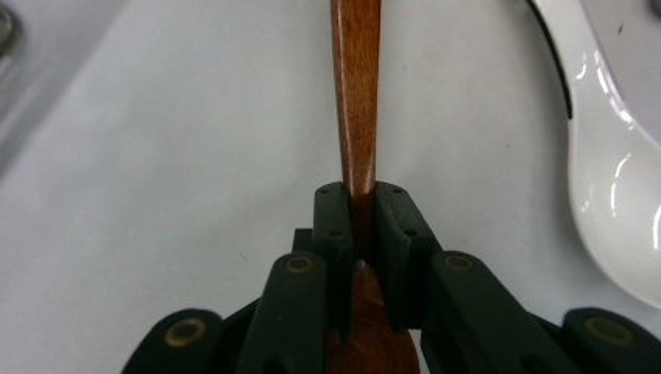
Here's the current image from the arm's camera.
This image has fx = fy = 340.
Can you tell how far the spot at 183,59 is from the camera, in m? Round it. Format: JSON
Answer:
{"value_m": 0.12}
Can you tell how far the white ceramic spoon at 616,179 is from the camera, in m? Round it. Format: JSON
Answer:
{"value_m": 0.11}
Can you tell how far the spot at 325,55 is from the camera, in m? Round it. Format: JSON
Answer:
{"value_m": 0.12}
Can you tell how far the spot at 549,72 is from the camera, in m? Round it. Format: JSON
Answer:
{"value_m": 0.12}
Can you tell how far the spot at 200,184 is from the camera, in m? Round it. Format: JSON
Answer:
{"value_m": 0.12}
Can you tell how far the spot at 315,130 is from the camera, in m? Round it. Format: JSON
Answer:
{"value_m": 0.12}
